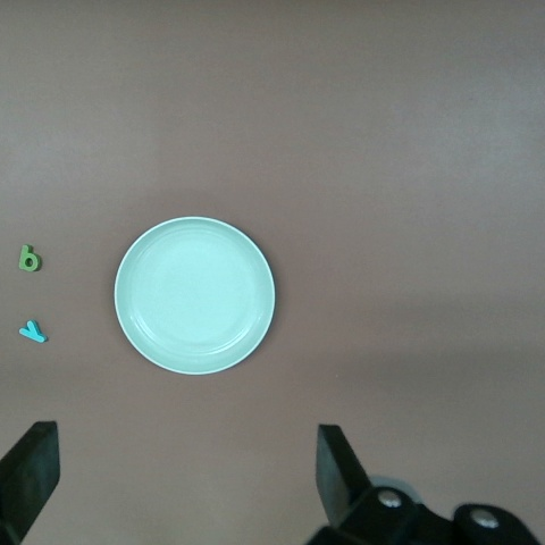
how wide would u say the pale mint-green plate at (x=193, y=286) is About 197 millimeters
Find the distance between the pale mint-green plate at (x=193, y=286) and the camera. About 561 millimeters
